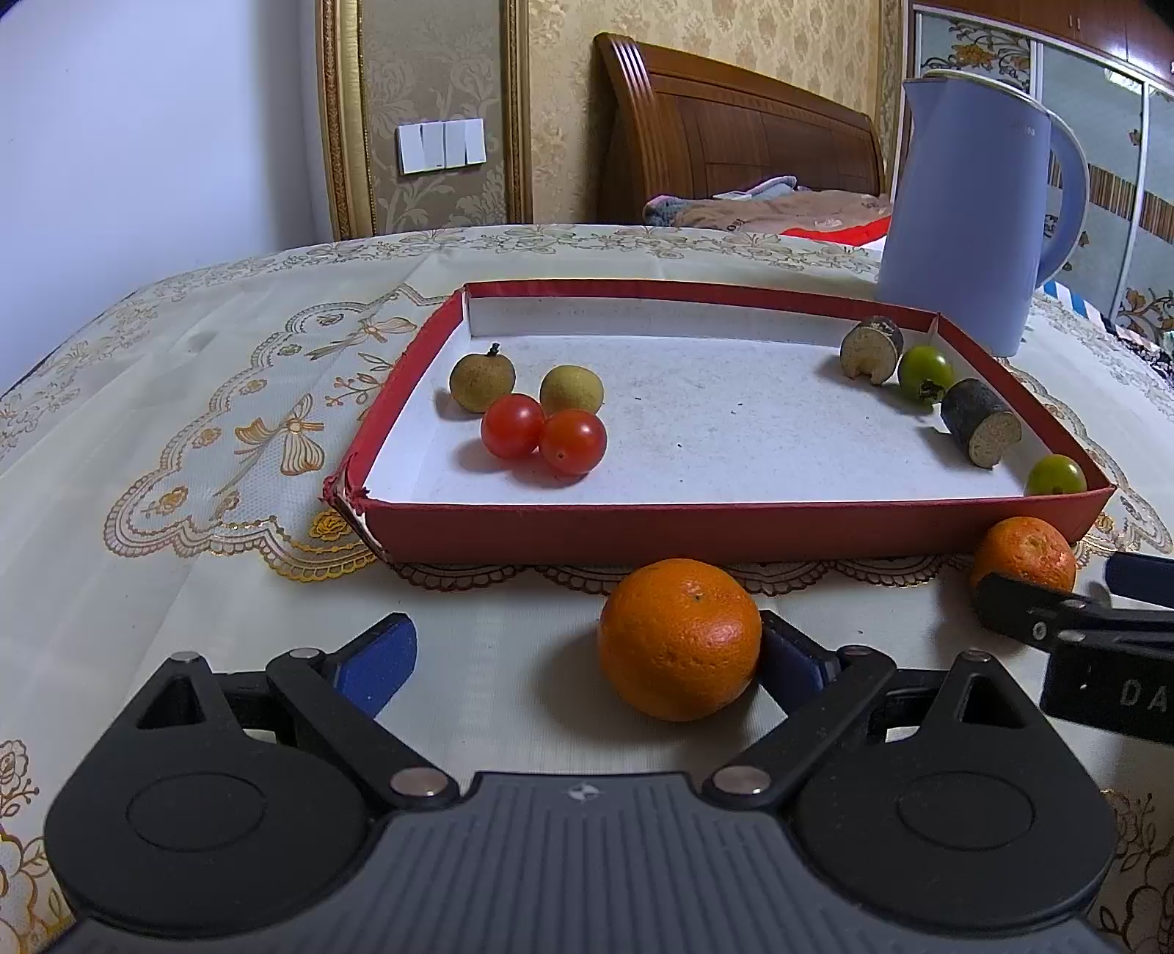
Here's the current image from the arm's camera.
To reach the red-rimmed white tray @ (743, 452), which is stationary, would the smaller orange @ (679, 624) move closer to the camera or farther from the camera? farther
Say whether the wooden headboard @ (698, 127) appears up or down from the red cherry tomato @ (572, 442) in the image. up
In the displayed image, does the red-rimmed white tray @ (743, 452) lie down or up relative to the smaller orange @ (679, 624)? up
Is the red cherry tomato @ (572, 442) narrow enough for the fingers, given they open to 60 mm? yes
